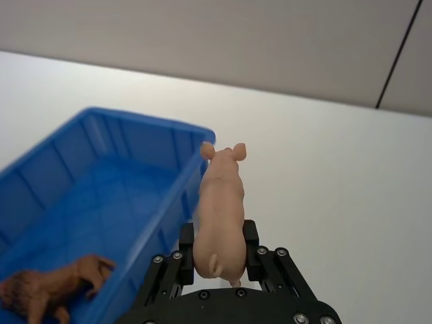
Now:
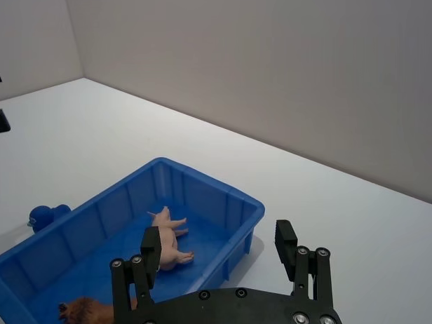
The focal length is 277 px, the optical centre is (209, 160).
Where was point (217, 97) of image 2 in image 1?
[146, 40]
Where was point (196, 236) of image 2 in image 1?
[148, 185]
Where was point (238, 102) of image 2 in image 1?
[169, 41]
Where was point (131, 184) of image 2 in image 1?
[59, 141]
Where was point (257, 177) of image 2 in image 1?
[204, 115]
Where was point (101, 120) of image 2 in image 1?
[16, 91]
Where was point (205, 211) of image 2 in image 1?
[154, 156]
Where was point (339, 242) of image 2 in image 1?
[296, 158]
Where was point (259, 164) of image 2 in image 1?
[204, 102]
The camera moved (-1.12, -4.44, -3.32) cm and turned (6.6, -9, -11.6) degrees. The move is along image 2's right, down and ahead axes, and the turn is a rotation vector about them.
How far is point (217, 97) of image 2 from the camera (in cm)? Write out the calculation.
In image 1: (146, 40)
Lens distortion: small
Corrected for the turn = (146, 40) rotated by (-6.6, 9, 11.6) degrees = (213, 72)
Shift in y = 72 - 97 = -25 px
Pixels from centre = 72 - 160 = -88 px
Depth = (focal length * move down - pixels from centre * move ahead) / shift = (277 * (-4.44) - (-88) * (-3.32)) / (-25) = (-1229.88 - 292.16) / (-25) = -1522.04 / (-25) = 60.9 cm
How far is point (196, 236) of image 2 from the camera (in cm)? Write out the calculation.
In image 1: (148, 185)
Lens distortion: small
Corrected for the turn = (148, 185) rotated by (-6.6, 9, 11.6) degrees = (185, 208)
Shift in y = 208 - 236 = -28 px
Pixels from centre = 208 - 160 = 48 px
Depth = (focal length * move down - pixels from centre * move ahead) / shift = (277 * (-4.44) - 48 * (-3.32)) / (-28) = (-1229.88 - (-159.36)) / (-28) = -1070.52 / (-28) = 38.2 cm
